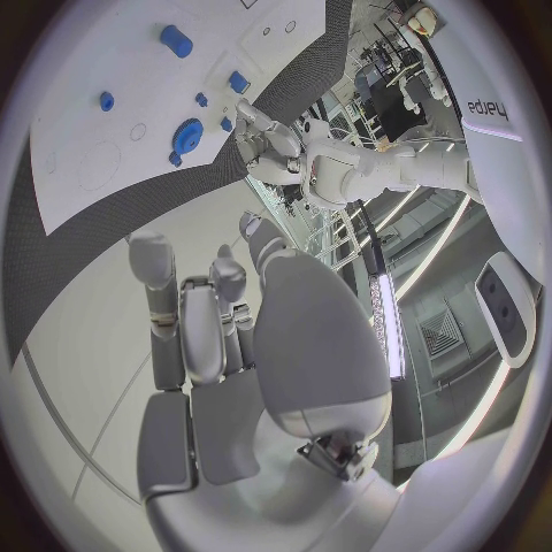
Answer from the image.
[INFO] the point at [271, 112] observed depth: 37.4 cm
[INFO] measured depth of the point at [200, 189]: 47.4 cm
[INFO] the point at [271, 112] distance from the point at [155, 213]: 41.0 cm
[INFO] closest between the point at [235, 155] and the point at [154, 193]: the point at [154, 193]
